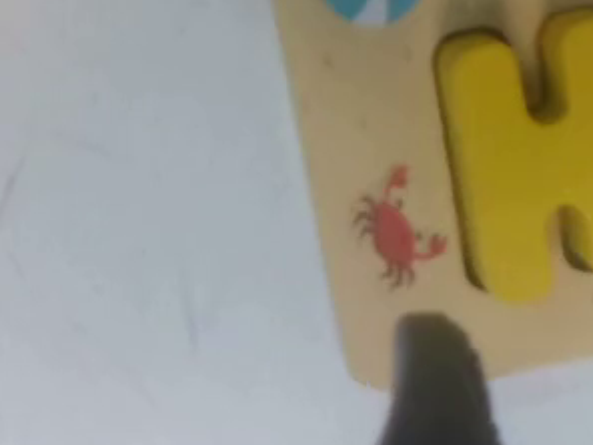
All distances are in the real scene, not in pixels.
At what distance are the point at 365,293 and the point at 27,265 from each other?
0.149 ft

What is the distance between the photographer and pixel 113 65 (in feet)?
0.506

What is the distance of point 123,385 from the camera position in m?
0.166

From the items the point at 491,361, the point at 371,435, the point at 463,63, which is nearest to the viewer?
the point at 371,435

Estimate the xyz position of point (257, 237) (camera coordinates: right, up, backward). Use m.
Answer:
(-0.005, -0.002, -0.162)

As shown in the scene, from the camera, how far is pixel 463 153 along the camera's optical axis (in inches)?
5.89

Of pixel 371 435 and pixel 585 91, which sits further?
pixel 585 91

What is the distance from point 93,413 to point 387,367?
7.7cm

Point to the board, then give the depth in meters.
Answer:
(319,177), 0.158 meters

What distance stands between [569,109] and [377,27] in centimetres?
2.6

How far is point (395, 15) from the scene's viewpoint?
151mm

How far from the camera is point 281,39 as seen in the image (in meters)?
0.153

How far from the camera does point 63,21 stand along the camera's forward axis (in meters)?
0.152

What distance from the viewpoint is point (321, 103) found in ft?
0.510

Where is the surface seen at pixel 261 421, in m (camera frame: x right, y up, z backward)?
(-0.005, -0.028, -0.170)

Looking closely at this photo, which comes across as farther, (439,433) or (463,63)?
(463,63)

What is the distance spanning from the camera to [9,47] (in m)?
0.152
